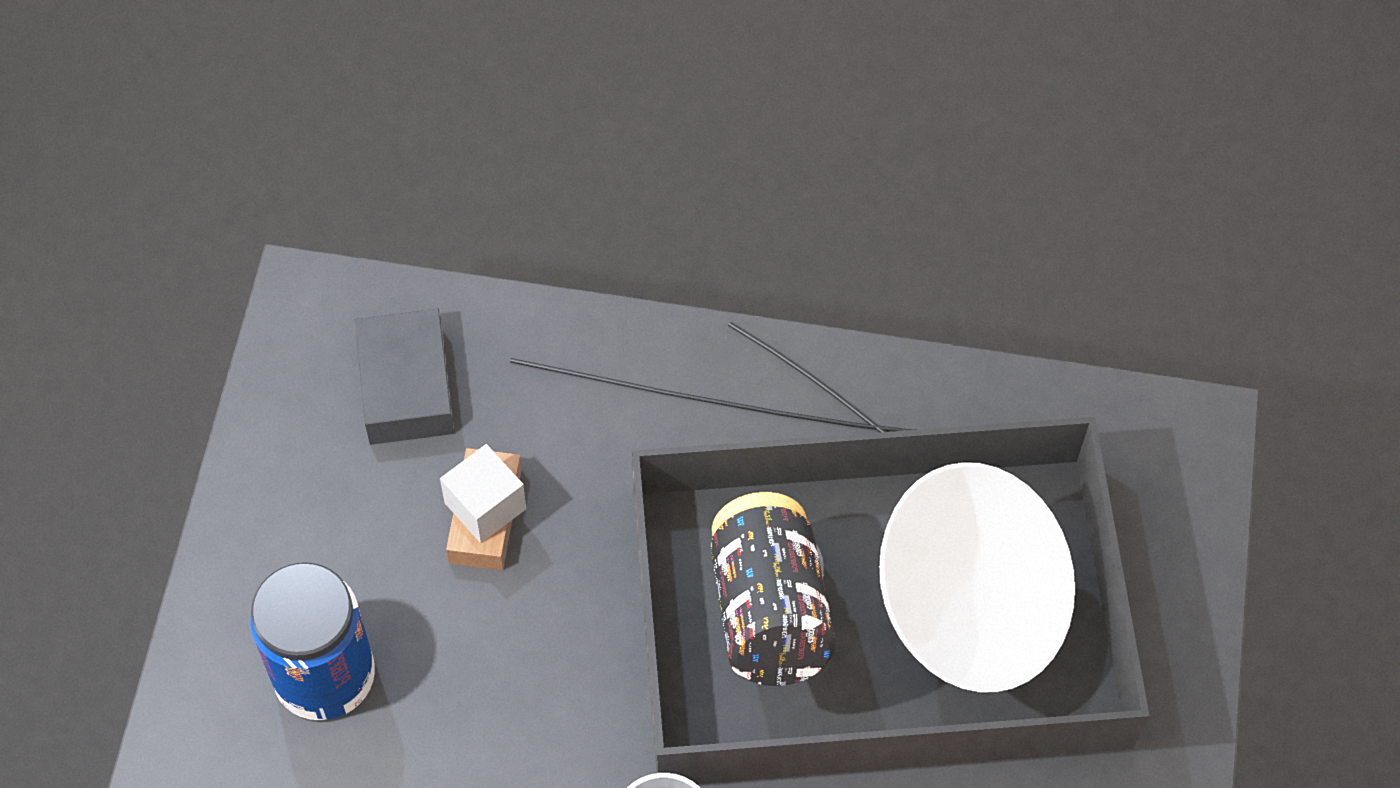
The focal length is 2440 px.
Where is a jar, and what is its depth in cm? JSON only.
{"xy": [771, 590], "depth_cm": 184.5}
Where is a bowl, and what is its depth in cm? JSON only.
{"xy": [977, 577], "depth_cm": 195.4}
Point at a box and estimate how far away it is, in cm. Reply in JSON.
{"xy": [404, 376], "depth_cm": 204.9}
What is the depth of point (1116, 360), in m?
2.908
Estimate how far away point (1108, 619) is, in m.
1.976
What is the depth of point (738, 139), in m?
3.050
